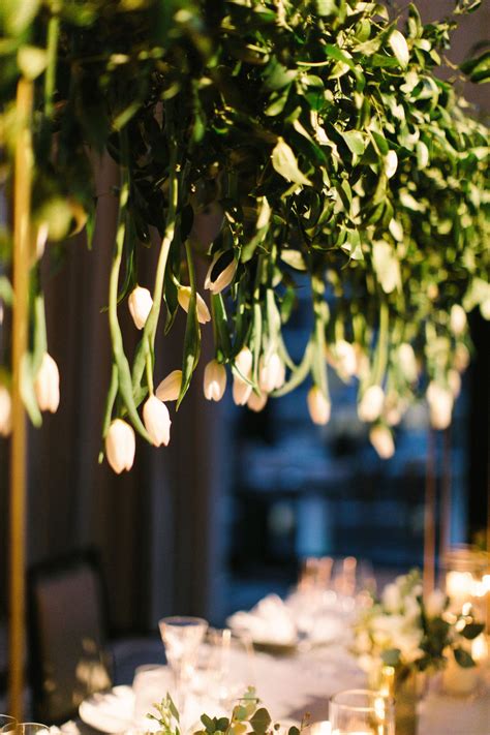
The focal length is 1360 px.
- the folded white napkin @ (267, 622) width, estimated (centimeters): 15
- estimated depth of the folded white napkin @ (267, 622) (centimeters): 309
- depth of the chair (centimeters): 316
- farther target (the gold rod @ (19, 404), the wine glass @ (182, 648)): wine glass
